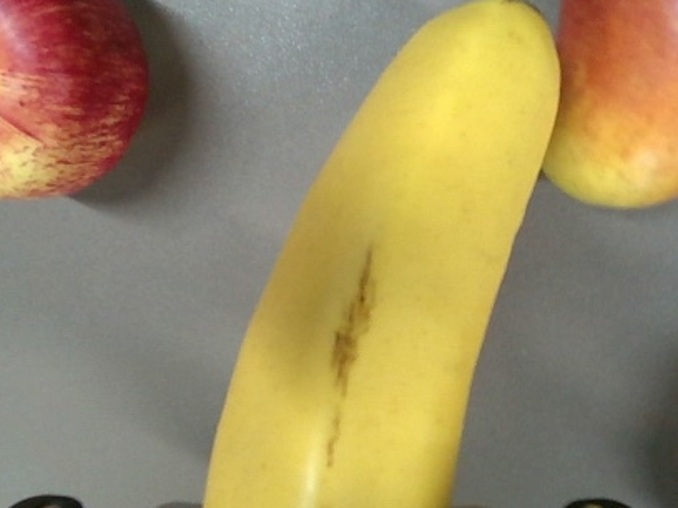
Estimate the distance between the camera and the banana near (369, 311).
11.1cm
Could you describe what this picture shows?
It is a close-up view of fruit lying on a plain grey surface, with dark tips just visible along the bottom edge.
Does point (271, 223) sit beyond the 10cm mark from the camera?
yes
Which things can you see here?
I can see a banana, a red and yellow apple, another red and yellow fruit, a grey surface and some dark tips at the bottom edge.
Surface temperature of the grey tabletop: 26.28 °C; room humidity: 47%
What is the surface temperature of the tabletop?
The surface temperature of the tabletop is 26.28 °C.
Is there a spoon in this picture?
No, there is no spoon in the picture.
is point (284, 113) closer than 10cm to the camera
no
